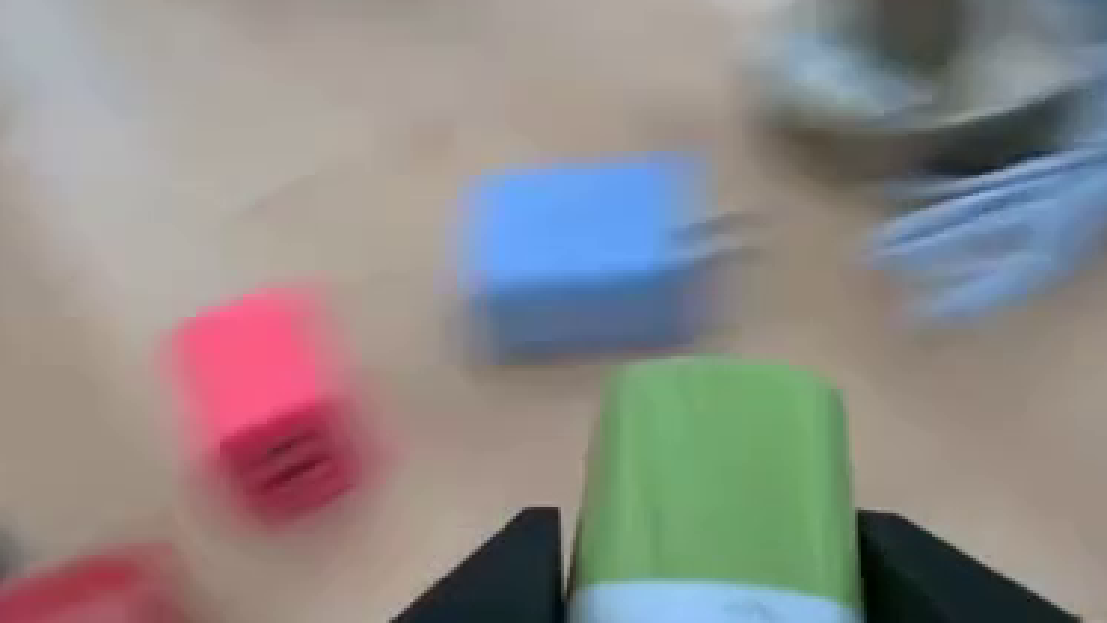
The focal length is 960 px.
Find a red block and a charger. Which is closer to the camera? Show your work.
Red block: at (259, 381), depth ≈ 20.1 cm
Charger: at (713, 603), depth ≈ 8.1 cm
Comparison: 8.1 < 20.1
Closer: charger
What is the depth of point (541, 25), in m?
0.34
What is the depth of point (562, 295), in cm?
22.6
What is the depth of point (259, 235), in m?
0.28
